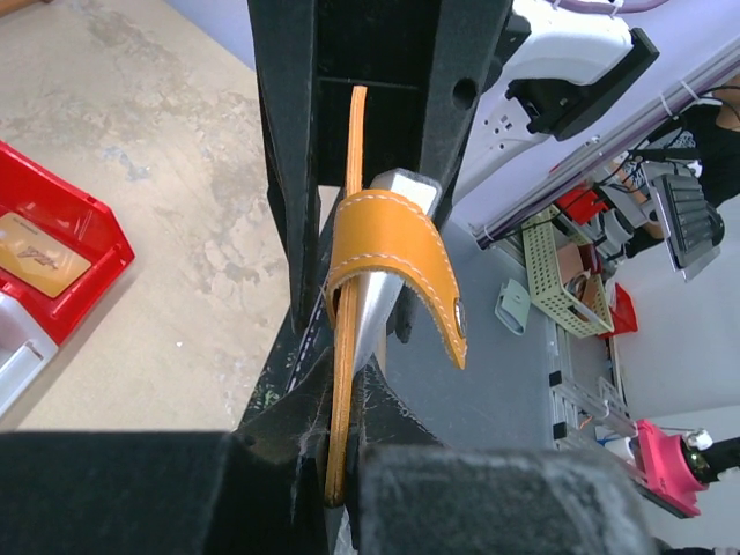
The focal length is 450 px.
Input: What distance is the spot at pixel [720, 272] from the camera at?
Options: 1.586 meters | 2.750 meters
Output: 2.750 meters
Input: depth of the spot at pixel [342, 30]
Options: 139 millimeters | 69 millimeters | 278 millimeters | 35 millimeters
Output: 139 millimeters
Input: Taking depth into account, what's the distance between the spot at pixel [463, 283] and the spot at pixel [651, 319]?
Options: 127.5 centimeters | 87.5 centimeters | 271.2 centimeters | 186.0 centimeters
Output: 271.2 centimeters
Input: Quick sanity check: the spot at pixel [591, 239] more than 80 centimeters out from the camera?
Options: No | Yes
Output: Yes
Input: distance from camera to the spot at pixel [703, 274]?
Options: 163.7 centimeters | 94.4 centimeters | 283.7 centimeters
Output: 283.7 centimeters
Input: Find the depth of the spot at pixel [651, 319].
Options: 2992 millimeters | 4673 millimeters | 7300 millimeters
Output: 2992 millimeters
